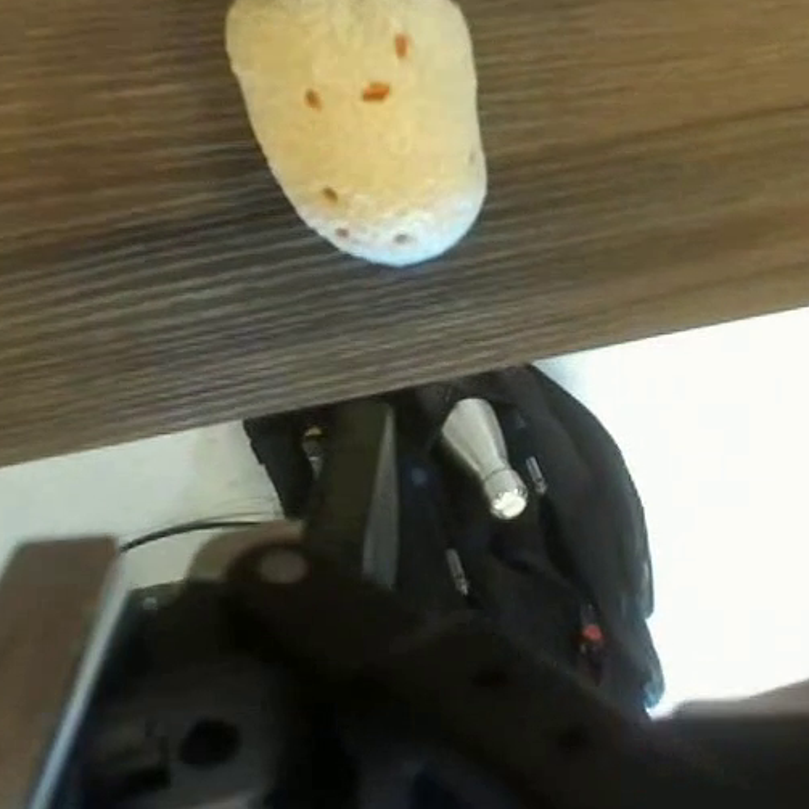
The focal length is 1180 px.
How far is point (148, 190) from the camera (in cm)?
21.5
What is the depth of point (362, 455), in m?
0.144
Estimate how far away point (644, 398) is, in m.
1.319
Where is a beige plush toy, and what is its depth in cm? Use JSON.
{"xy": [349, 50], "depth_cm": 17.7}
